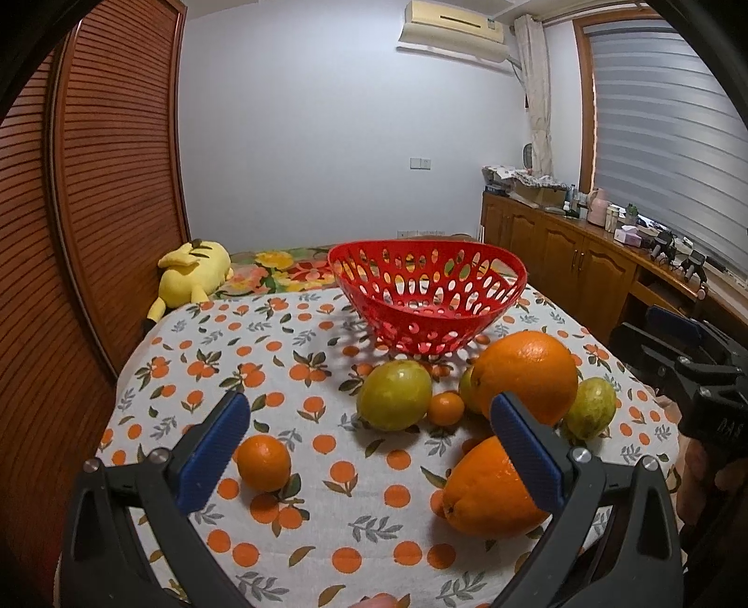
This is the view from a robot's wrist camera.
Q1. If things can only be pushed leftward in the camera's view, which of the small tangerine located at (447, 408) or the yellow plush toy should be pushed to widen the gap between them?
Options: the yellow plush toy | the small tangerine
A1. the yellow plush toy

Q2. In 'the yellow plush toy is ___ the camera than the round green fruit located at (395, 395)', which phrase, closer to or farther from, would make the sentence wrong?
Options: farther from | closer to
A2. closer to

Q3. If y increases upward from the bottom of the image, is the y of the small tangerine located at (447, 408) minus the y of the yellow plush toy negative or positive?
Options: negative | positive
A3. negative

Q4. To drag the yellow plush toy away from the centre of the photo, which way should it be pulled, right or left?
Options: right | left
A4. left

